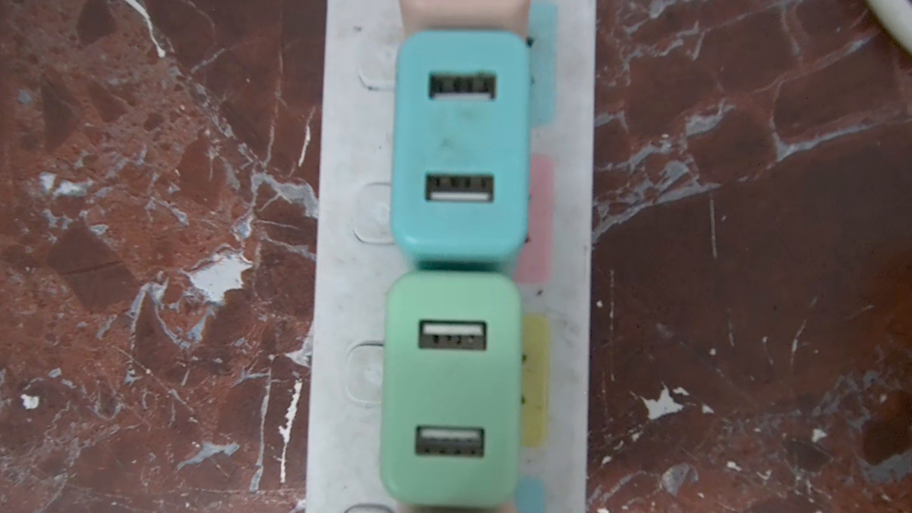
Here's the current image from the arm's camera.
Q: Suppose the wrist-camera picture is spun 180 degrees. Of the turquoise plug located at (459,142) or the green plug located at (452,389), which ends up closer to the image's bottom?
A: the turquoise plug
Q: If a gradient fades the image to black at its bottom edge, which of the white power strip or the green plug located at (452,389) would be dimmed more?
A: the green plug
